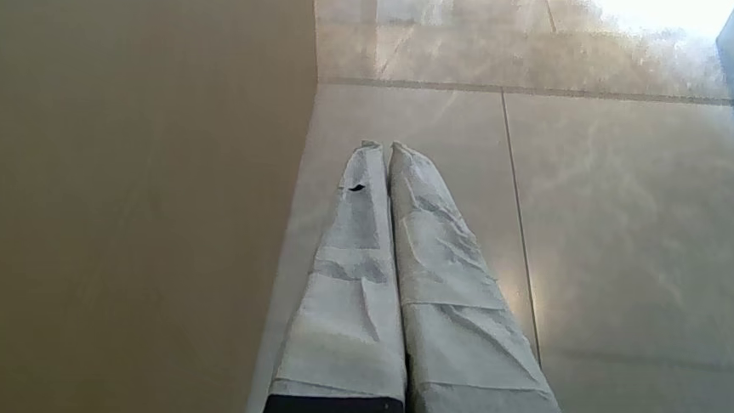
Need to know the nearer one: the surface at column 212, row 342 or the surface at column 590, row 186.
The surface at column 212, row 342 sits closer.
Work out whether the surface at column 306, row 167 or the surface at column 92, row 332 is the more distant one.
My answer is the surface at column 306, row 167.
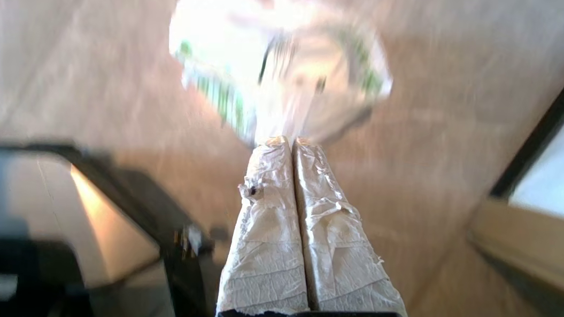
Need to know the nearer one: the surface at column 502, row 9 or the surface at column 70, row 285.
The surface at column 70, row 285 sits closer.
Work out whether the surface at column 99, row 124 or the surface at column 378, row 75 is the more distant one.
My answer is the surface at column 99, row 124.
